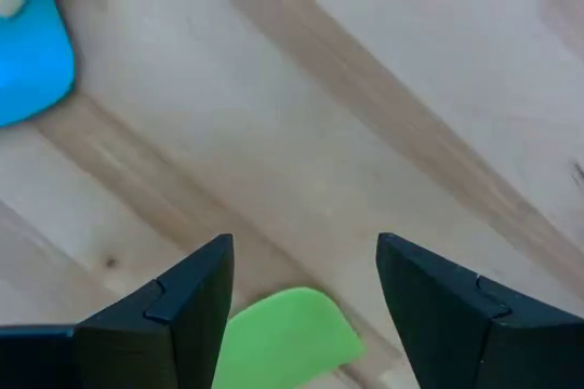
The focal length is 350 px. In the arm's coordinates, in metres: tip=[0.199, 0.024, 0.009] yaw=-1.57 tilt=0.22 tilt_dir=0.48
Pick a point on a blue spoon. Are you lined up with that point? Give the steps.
Blue spoon: pixel (0, 66)
Going straight down, the gripper lands at: (314, 232)
Offset right in the image: about -0.109 m
Offset up in the image: about 0.058 m
Image right, in the arm's axes = (cos(yaw), sin(yaw)) = (cos(-1.57), sin(-1.57)) = (0.001, -1.000)
Image up, in the arm's axes = (-sin(yaw), cos(yaw)) = (1.000, 0.001)
Move = offset right * image right + offset up * image up = -0.109 * (0.001, -1.000) + 0.058 * (1.000, 0.001) = (0.058, 0.109) m
Target = tip + move = (0.199, 0.024) + (0.058, 0.109) = (0.257, 0.133) m
Distance to move = sqrt(0.058^2 + 0.109^2) = 0.123 m
Lined up (within 0.02 m)? 0.123 >= 0.02, so no
